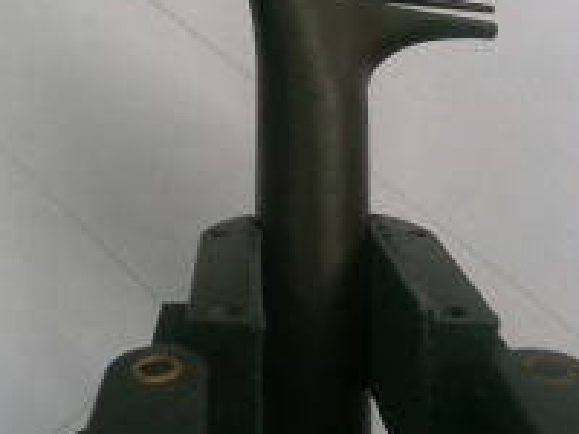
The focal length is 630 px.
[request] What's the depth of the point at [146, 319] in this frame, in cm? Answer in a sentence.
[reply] The range from the camera to the point at [146, 319] is 19.2 cm.
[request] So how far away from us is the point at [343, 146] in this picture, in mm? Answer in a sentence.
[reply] The point at [343, 146] has a depth from the camera of 90 mm.
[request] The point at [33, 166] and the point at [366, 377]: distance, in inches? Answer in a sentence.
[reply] As the crow flies, the point at [33, 166] to the point at [366, 377] is 6.4 in.
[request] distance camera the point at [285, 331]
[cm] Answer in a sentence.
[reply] Looking through the camera, the point at [285, 331] is about 8.5 cm away.
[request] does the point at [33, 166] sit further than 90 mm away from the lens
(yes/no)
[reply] yes
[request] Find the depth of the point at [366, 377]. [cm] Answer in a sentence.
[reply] In camera coordinates, the point at [366, 377] has a depth of 9.0 cm.
